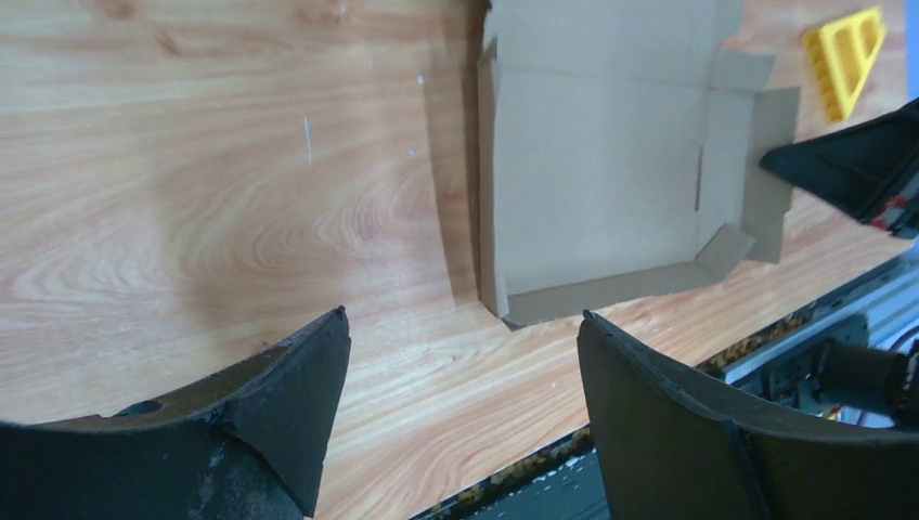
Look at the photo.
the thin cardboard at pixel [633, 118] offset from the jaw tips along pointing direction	20.4 centimeters.
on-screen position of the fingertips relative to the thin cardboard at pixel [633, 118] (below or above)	Below.
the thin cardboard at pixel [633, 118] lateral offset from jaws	11.6 centimeters right.
